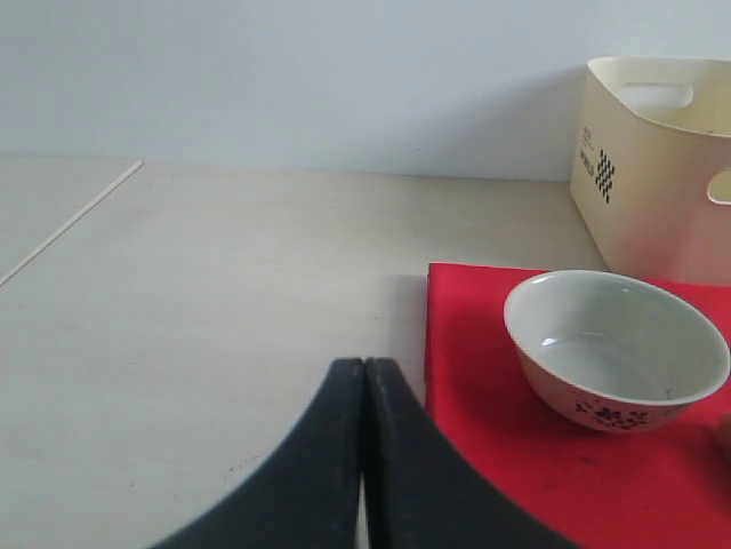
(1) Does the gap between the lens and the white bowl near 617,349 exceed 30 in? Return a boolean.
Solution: false
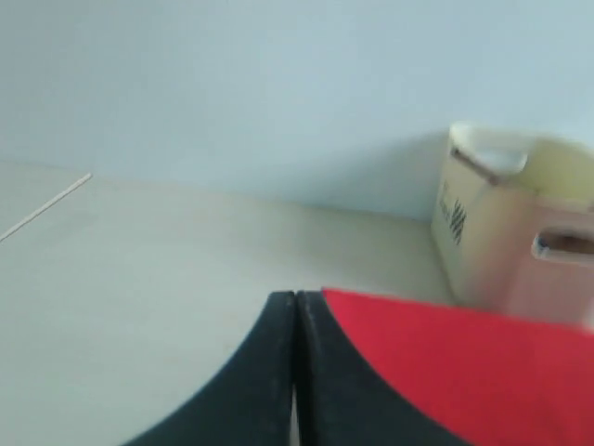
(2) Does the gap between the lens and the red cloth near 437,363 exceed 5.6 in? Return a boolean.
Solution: true
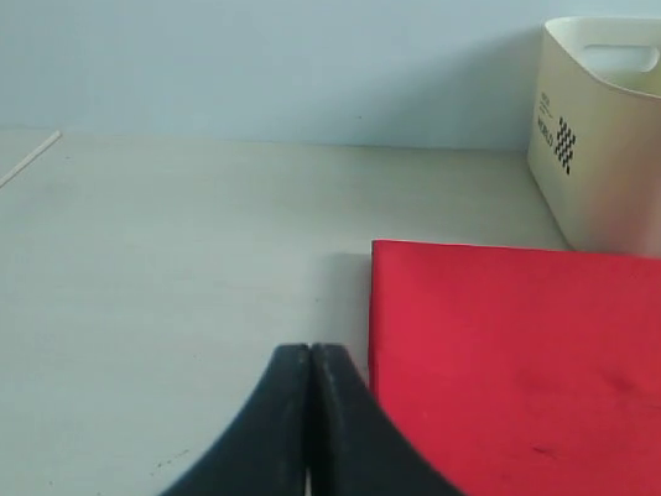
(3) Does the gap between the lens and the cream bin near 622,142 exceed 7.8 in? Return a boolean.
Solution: true
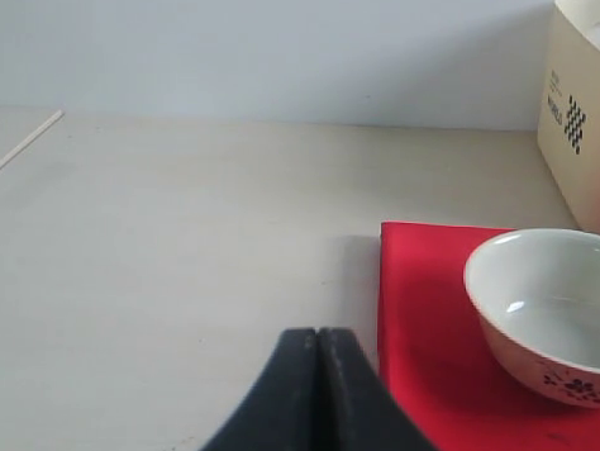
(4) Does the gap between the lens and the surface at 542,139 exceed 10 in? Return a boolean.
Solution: true
